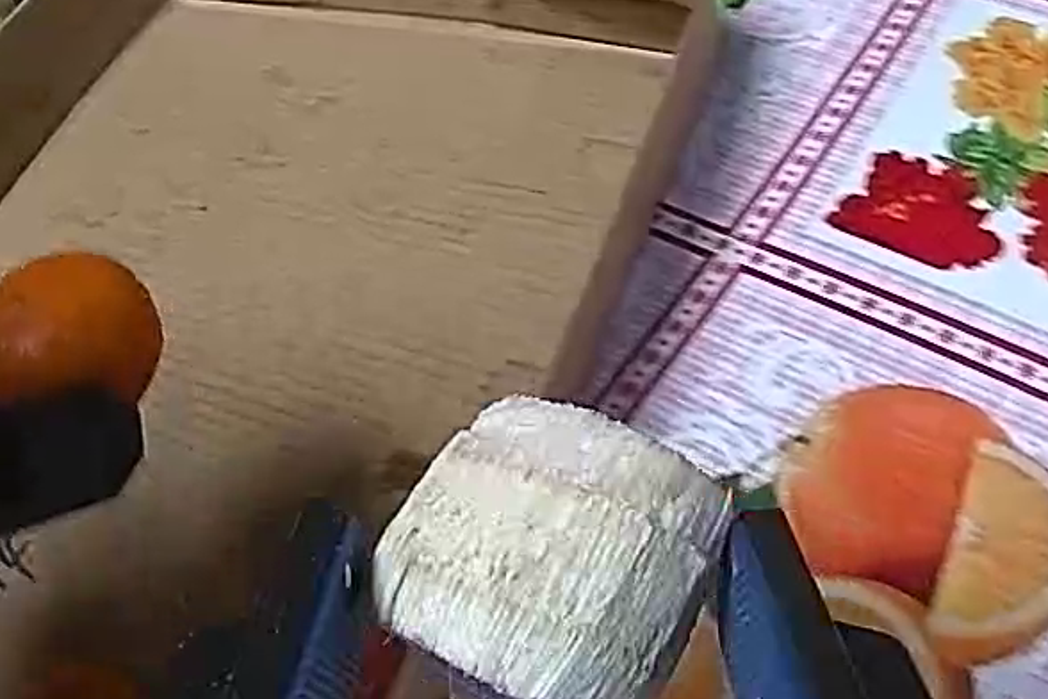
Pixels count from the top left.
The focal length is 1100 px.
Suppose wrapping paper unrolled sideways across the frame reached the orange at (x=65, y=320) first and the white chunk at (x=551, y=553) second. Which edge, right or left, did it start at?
left
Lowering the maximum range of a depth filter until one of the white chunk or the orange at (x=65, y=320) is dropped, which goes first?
the orange
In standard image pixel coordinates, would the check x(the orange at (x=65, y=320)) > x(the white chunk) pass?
no
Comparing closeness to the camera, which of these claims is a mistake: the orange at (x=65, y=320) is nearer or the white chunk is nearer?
the orange is nearer
